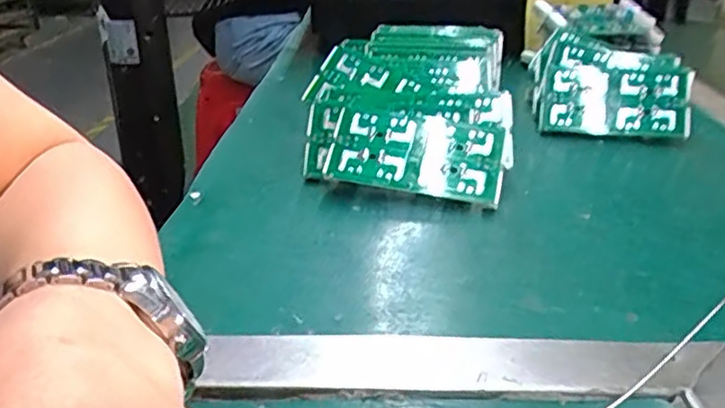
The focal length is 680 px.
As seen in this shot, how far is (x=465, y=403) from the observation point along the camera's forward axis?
255 millimetres

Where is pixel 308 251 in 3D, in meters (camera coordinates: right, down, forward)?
(-0.030, 0.026, 0.368)

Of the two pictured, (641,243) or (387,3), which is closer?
(641,243)

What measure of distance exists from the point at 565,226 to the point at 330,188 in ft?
0.495

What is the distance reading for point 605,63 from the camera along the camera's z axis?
0.542m

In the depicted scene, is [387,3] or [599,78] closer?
[599,78]

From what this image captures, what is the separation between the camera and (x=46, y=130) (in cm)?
30.1

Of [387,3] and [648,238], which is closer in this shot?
[648,238]

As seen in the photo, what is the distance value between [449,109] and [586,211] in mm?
107

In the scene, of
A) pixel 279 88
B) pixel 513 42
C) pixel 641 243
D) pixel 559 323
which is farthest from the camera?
pixel 513 42

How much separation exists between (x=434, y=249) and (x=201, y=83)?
1859mm

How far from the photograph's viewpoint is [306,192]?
1.446ft

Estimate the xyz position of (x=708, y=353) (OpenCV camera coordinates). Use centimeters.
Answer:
(13.9, 6.0, 27.2)

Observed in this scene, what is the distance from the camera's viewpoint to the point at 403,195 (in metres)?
0.421

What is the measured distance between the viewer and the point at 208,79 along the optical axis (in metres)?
2.073

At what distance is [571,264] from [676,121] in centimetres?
22.9

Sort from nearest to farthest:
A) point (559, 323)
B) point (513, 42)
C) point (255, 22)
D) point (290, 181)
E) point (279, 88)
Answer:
point (559, 323)
point (290, 181)
point (279, 88)
point (513, 42)
point (255, 22)

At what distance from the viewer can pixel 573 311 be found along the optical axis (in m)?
0.309

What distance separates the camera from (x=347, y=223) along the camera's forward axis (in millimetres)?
398

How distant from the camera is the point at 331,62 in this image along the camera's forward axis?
1.691ft

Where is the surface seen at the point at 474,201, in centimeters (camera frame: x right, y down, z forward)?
(6.7, -0.1, 40.6)

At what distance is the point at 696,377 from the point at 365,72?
0.321 meters

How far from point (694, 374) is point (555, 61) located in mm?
346
